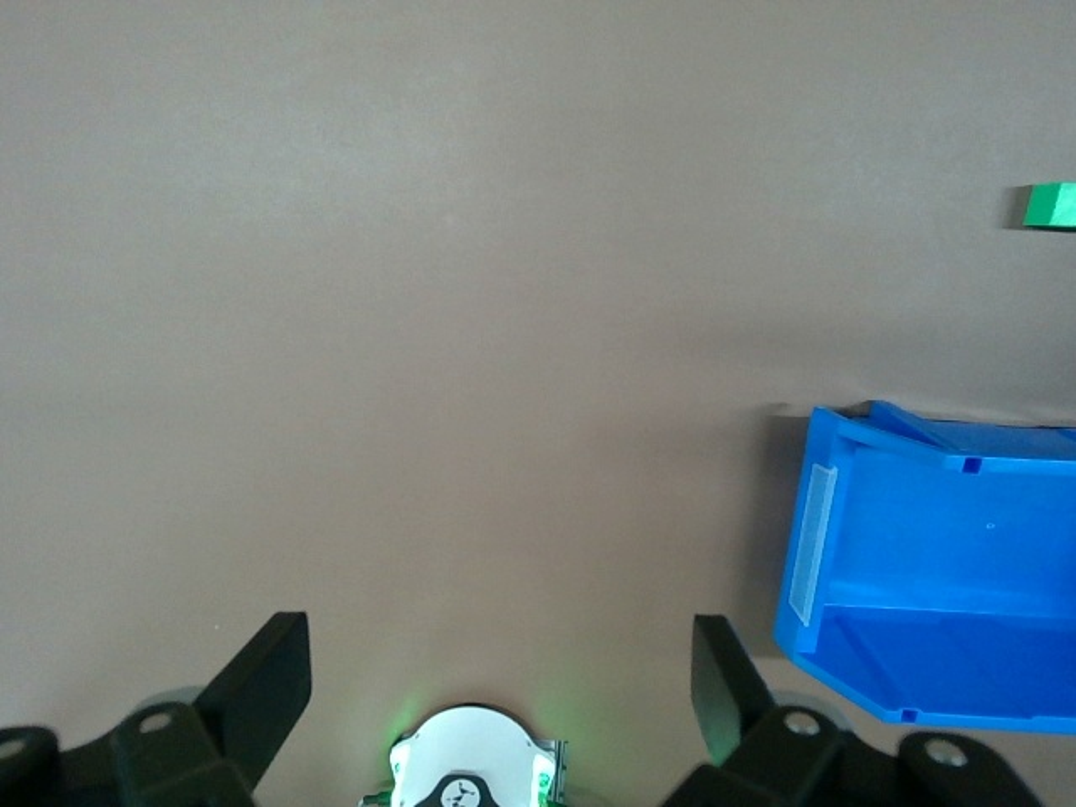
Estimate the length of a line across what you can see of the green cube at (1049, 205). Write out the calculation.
True span ≈ 3.4 cm
Edges: (1049, 184), (1049, 226)
Apparent span = 226 − 184 = 42 px
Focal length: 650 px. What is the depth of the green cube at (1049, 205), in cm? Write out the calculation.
Depth = focal length × true span ÷ apparent span = 650 × 3.4 ÷ 42 = 52.6 cm
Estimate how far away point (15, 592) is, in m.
0.70
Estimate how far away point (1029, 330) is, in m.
0.57
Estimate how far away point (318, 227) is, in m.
0.58
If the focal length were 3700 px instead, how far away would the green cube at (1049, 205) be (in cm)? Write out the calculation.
Depth = focal length × true span ÷ apparent span = 3700 × 3.4 ÷ 42 = 299.5 cm
